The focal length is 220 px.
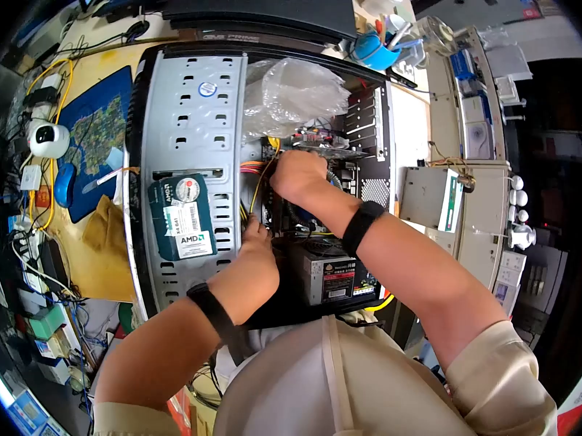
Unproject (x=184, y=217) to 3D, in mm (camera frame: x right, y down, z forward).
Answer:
(-133, -2, 259)

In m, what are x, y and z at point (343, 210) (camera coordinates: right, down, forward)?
(0.056, -0.008, 0.235)

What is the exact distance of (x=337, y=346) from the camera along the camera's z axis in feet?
0.64

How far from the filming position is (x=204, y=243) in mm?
269

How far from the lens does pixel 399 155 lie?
544 mm

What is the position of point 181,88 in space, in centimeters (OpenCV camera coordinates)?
(-14.3, -17.1, 23.1)

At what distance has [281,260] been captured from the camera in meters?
0.39

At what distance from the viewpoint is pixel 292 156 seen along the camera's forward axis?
12.19 inches

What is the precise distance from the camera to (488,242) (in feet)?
2.84

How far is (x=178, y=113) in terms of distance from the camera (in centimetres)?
23.7

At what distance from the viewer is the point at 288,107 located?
0.29 metres

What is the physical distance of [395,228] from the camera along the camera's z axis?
0.22m
